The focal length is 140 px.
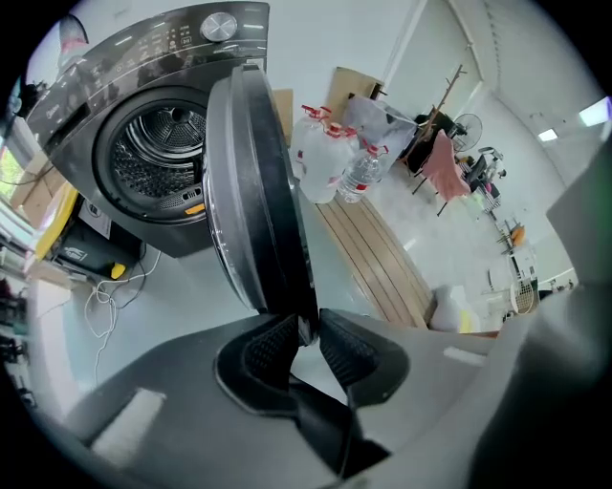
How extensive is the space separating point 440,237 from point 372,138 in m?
1.731

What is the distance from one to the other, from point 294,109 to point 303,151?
0.325 metres

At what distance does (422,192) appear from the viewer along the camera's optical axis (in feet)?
5.238

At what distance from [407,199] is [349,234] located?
121.7cm

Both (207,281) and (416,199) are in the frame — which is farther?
(416,199)

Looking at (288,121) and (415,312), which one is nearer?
(288,121)

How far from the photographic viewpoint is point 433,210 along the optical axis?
156.6 cm

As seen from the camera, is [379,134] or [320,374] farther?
[379,134]

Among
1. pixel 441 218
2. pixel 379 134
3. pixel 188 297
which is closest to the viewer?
pixel 188 297

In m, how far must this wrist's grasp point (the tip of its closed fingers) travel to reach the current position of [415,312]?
1.327

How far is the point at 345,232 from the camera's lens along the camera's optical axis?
3.722 ft

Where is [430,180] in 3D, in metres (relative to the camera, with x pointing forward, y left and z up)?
(1.387, -1.488, 0.755)

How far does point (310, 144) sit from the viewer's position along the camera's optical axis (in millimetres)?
668

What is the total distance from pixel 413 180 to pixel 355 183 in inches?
50.55

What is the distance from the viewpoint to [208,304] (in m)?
0.458

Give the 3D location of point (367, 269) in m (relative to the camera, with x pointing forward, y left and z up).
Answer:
(1.053, -0.444, -0.222)

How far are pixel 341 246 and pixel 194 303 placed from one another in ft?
3.034

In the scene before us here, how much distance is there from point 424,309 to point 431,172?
155.3 centimetres

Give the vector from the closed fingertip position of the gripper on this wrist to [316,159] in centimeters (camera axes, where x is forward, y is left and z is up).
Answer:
(62.5, -3.1, 51.0)

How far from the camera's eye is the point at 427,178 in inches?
55.62

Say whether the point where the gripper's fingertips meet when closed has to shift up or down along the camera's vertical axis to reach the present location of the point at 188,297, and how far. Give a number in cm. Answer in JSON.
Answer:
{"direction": "down", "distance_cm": 16.3}

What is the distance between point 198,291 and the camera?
0.457 meters

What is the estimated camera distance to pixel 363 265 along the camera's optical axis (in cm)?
105.9

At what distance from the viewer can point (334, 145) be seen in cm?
66.9

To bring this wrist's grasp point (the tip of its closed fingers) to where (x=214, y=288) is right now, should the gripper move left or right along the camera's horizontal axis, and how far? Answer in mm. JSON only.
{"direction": "left", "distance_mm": 379}

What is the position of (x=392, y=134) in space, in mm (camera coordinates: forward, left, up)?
(903, -662, 860)

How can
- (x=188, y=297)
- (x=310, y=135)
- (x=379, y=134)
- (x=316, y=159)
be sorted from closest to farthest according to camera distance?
(x=188, y=297) < (x=310, y=135) < (x=316, y=159) < (x=379, y=134)
